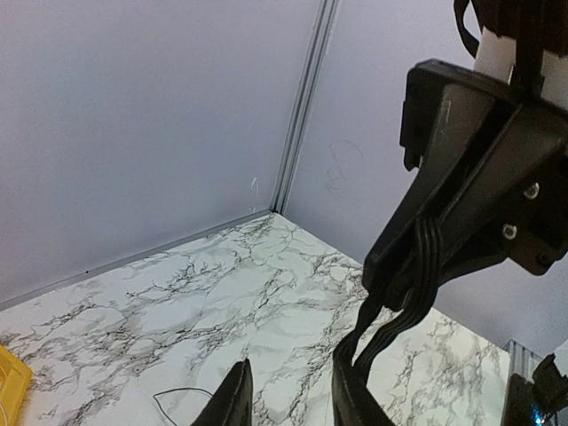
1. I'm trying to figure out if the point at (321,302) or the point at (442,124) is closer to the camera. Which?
the point at (442,124)
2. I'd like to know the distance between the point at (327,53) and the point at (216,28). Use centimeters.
31.9 cm
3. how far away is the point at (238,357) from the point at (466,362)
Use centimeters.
42.5 cm
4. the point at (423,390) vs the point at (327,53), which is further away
the point at (327,53)
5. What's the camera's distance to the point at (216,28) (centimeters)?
45.5 cm
